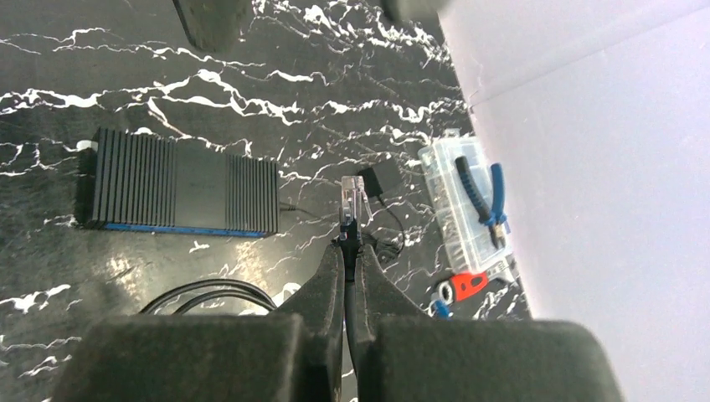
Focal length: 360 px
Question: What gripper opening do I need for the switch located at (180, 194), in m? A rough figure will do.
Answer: Approximately 0.07 m.

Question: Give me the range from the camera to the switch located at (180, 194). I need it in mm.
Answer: Approximately 269 mm.

